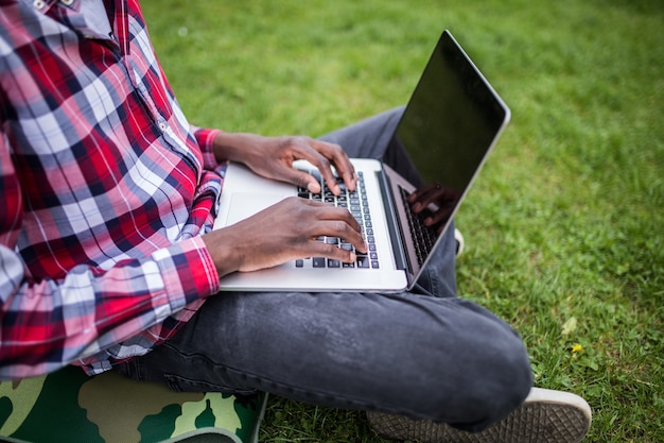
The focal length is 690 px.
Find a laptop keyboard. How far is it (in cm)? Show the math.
Pixel: (357, 213)
Edges: (337, 177), (352, 268)
Apparent size = sqrt((352 - 337)^2 + (268 - 177)^2) = 92 px
Actual size: about 13.9 cm
Distance from the camera = focal length * actual size / apparent size = 690 * 13.9 / 92 = 104.2 cm
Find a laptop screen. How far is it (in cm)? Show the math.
Pixel: (447, 126)
Edges: (436, 226), (461, 50)
Apparent size = sqrt((461 - 436)^2 + (226 - 50)^2) = 178 px
Actual size: about 25.6 cm
Distance from the camera = focal length * actual size / apparent size = 690 * 25.6 / 178 = 99.2 cm
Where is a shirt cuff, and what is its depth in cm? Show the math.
Pixel: (187, 272)
Edges: (180, 241), (193, 301)
Apparent size = sqrt((193 - 180)^2 + (301 - 241)^2) = 61 px
Actual size: about 7.4 cm
Distance from the camera = focal length * actual size / apparent size = 690 * 7.4 / 61 = 83.7 cm
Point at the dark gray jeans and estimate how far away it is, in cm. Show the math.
Pixel: (353, 341)
Edges: (124, 363), (522, 344)
Apparent size = sqrt((522 - 124)^2 + (363 - 344)^2) = 398 px
Actual size: about 49.0 cm
Distance from the camera = focal length * actual size / apparent size = 690 * 49.0 / 398 = 84.9 cm
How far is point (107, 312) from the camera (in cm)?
80.1
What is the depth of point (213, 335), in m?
0.88
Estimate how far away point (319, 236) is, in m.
0.89
